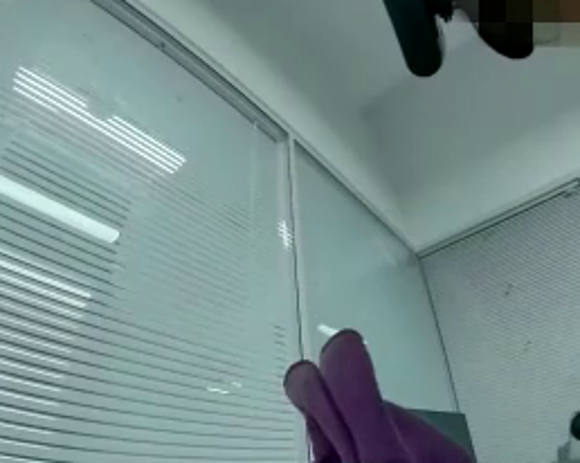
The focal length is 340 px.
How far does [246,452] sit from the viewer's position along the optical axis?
59.9cm

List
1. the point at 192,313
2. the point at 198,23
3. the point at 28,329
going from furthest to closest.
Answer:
the point at 198,23 > the point at 192,313 > the point at 28,329

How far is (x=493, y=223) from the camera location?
1.92 m

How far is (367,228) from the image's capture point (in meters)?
1.75

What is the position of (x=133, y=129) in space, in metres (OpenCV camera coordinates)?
(-0.403, -0.275, 0.859)

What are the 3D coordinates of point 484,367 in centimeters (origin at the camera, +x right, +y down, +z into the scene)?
(106.9, 71.5, 157.4)

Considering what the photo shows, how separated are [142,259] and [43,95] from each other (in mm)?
453

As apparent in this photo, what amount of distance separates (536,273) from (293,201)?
4.706 ft

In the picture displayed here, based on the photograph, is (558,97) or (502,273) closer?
(502,273)

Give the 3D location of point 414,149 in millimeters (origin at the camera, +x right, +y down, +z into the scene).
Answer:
(983, -682, 2640)

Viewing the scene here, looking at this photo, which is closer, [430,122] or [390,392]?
[390,392]

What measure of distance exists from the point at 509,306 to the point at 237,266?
1581mm

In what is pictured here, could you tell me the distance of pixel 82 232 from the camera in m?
0.61

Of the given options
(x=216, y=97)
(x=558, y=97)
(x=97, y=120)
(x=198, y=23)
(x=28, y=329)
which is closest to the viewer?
(x=28, y=329)

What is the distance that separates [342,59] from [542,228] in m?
2.02

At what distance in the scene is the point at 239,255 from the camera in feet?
3.02

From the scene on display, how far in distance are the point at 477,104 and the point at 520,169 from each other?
0.74 m

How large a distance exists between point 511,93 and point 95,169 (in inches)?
108.74

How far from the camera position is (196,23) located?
1.41 m

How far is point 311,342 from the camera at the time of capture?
0.94 metres

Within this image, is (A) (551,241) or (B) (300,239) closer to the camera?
(B) (300,239)

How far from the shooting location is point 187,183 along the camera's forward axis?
2.992 ft

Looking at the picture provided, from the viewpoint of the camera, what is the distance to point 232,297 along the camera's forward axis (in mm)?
817
